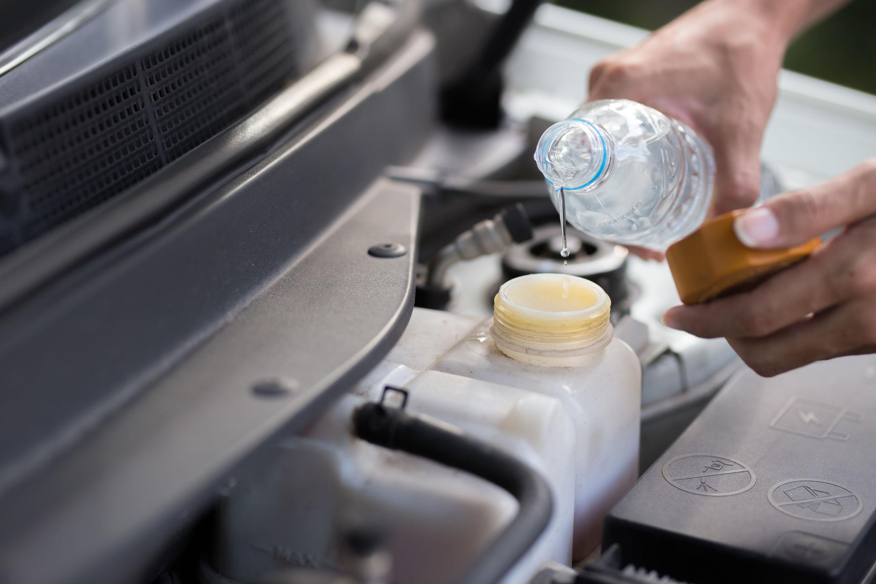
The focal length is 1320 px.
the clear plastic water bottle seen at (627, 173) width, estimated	6.9 centimeters
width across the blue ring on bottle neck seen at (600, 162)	2.9 centimeters
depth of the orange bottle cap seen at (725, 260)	56.1 centimeters
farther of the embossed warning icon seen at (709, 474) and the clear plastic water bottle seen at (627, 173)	The clear plastic water bottle
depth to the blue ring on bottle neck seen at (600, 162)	59.1 centimeters
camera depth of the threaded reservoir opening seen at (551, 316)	56.5 centimeters
